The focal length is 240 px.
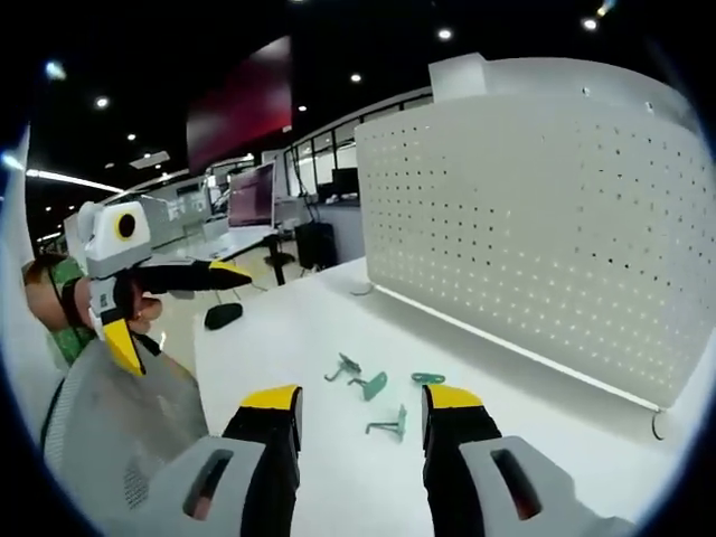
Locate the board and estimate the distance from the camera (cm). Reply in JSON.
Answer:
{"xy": [537, 223], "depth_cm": 23.2}

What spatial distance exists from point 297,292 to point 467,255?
40.8 cm

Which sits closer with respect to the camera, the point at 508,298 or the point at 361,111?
the point at 508,298

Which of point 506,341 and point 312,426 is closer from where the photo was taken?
point 312,426

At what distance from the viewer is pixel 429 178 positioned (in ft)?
1.134

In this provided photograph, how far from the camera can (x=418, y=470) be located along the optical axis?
171 millimetres

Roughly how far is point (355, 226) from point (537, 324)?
2.235 m

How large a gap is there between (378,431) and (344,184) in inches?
115.50

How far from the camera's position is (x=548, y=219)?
0.218 meters

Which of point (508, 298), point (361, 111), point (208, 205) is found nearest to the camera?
point (508, 298)

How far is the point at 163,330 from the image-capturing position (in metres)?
1.846

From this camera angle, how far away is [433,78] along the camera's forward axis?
1.994 m

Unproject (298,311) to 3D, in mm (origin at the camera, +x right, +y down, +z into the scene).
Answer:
(-137, 75, 491)

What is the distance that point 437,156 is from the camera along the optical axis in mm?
316

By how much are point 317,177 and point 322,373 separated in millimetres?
6032

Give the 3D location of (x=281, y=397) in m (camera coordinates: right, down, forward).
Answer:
(-0.034, 0.051, 0.086)

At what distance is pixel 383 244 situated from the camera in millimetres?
491

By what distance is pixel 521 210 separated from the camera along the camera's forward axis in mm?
245
